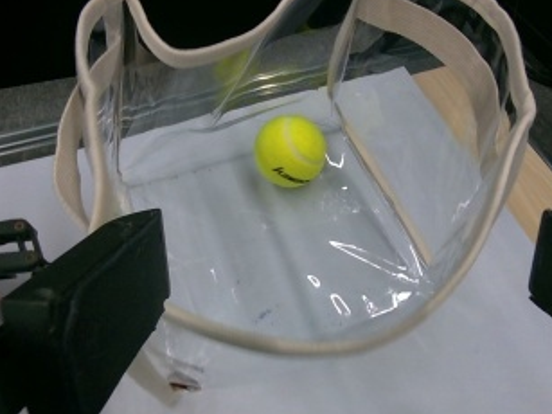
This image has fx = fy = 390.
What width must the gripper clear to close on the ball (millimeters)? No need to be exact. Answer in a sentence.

The estimated width of the ball is 67 mm.

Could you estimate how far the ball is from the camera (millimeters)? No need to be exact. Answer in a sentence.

From the viewpoint of this photo, the ball is 354 mm away.

